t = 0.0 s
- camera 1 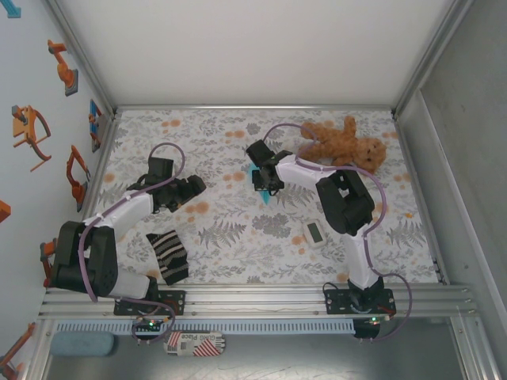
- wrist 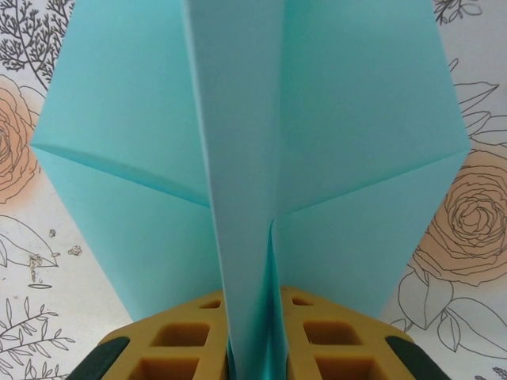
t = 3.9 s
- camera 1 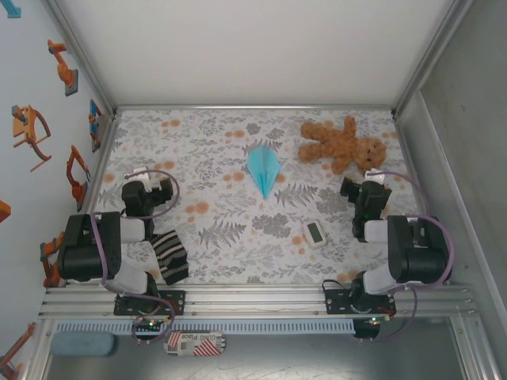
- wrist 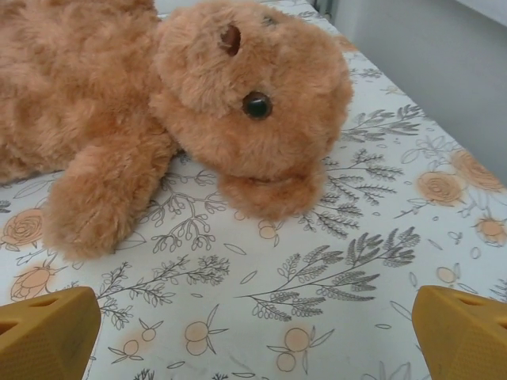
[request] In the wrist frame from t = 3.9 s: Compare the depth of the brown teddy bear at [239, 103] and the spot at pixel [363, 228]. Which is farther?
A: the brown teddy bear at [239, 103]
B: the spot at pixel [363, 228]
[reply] B
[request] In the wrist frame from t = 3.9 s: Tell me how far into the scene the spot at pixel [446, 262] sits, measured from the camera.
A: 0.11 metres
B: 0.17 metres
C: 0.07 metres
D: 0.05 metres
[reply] B
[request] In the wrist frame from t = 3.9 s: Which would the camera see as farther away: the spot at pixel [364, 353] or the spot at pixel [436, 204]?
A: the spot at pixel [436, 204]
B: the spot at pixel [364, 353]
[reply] A
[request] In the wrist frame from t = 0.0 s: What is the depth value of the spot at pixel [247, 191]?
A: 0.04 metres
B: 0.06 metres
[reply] B
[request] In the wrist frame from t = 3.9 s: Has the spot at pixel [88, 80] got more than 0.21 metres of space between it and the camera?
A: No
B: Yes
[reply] A
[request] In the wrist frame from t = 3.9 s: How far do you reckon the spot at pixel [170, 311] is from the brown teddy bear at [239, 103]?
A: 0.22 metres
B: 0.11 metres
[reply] B
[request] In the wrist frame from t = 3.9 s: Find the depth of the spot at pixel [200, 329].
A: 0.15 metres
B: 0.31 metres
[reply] A
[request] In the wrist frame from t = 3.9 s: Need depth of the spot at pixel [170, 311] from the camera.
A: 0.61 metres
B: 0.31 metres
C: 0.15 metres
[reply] C
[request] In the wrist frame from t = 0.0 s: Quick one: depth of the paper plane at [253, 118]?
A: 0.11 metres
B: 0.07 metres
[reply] B
